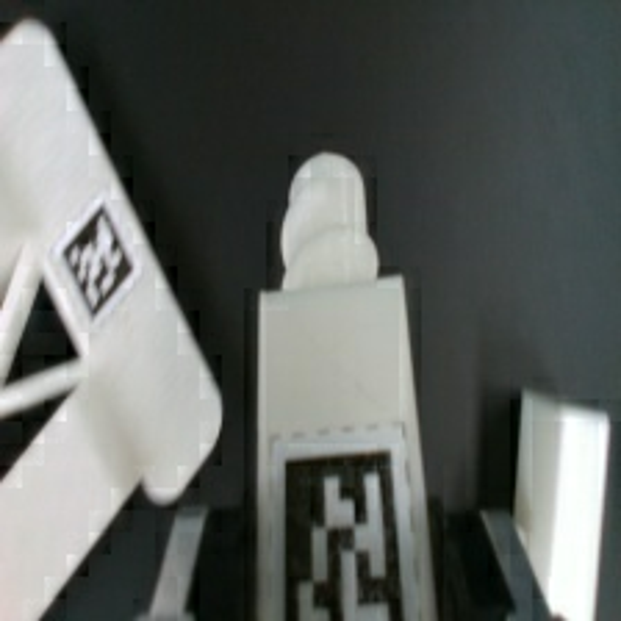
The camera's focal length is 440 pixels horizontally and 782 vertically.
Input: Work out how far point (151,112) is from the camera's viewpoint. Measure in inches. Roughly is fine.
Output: 8
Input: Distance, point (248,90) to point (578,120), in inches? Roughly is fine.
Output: 6
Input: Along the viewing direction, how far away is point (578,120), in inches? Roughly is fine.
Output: 8
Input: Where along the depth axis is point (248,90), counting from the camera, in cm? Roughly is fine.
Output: 20
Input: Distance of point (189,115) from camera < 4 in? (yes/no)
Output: No.
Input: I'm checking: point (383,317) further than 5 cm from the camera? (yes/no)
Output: Yes.
